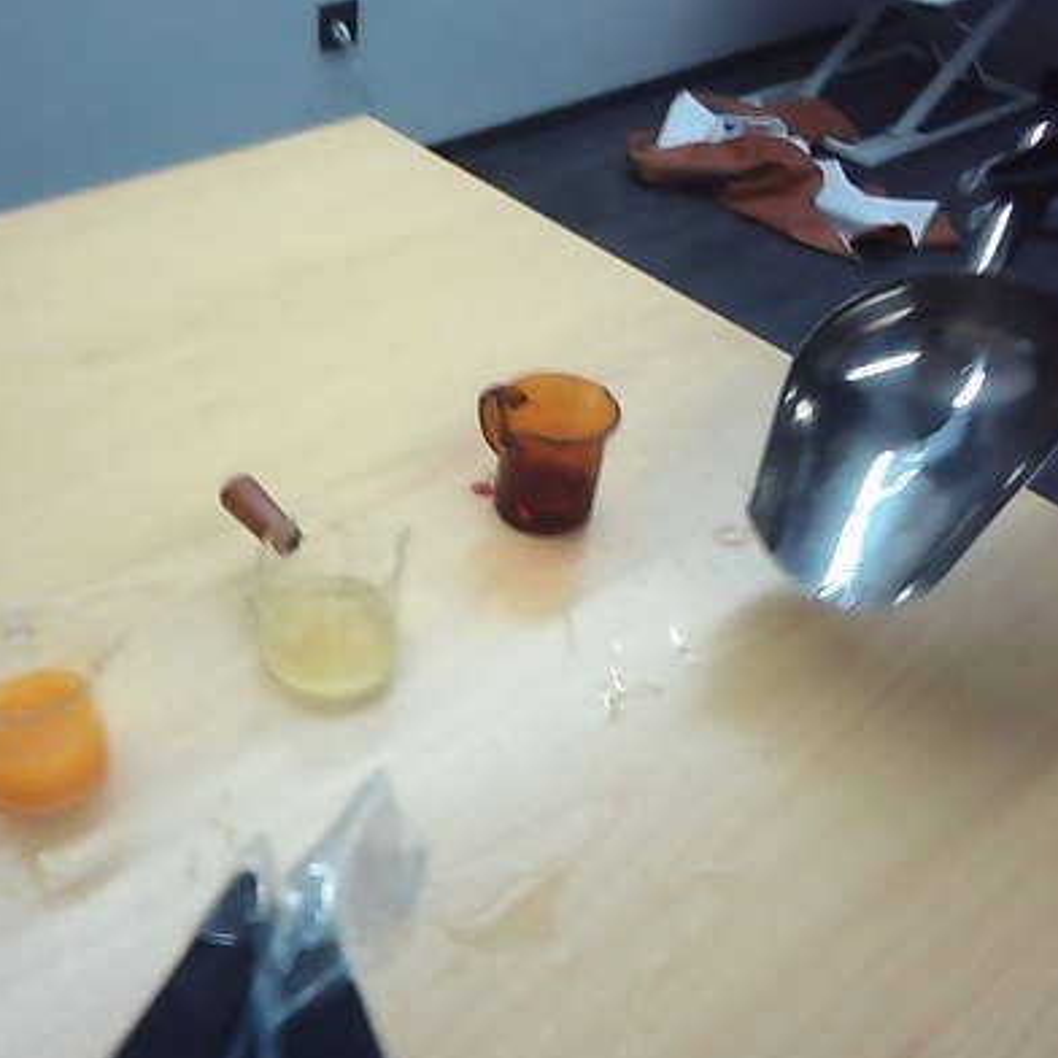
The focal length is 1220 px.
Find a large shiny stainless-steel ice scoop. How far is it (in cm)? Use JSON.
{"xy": [935, 390], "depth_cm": 49.8}
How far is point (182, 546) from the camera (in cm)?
58.0
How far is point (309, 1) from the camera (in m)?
2.208
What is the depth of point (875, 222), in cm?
252.5
